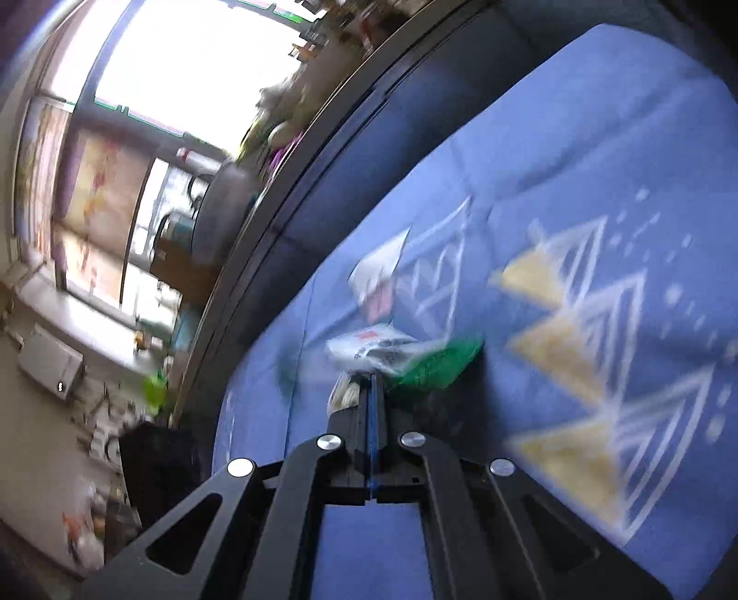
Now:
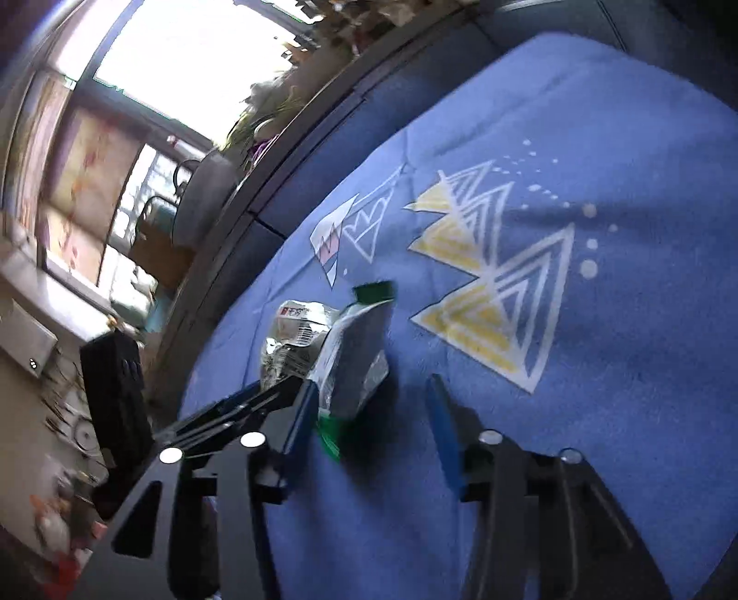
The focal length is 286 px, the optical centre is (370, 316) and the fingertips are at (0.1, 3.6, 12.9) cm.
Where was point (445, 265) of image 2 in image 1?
[553, 387]
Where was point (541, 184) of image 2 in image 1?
[681, 286]
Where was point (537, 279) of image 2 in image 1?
[663, 432]
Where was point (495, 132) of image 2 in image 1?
[591, 169]
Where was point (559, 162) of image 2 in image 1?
[696, 246]
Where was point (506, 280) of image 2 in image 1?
[629, 426]
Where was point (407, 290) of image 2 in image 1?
[500, 398]
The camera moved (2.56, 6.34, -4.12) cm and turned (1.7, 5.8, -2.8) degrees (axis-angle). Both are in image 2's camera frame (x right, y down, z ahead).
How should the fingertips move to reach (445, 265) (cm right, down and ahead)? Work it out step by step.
Match in image 1: (553, 387)
Lens distortion: too large to triangulate
Depth ≈ 15.9 cm
Right of the camera ≈ 4.3 cm
Down from the camera ≈ -3.0 cm
Offset = (right, down, depth) − fingertips = (4.3, -3.0, 15.9) − (0.1, 3.6, 12.9) = (4.2, -6.6, 3.0) cm
Between the fingers? no
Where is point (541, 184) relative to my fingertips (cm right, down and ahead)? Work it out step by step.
Match in image 1: (681, 286)
Lens distortion: too large to triangulate
Depth ≈ 12.2 cm
Right of the camera ≈ 9.2 cm
Down from the camera ≈ -7.1 cm
Offset = (right, down, depth) − fingertips = (9.2, -7.1, 12.2) − (0.1, 3.6, 12.9) = (9.1, -10.7, -0.7) cm
Between the fingers? no
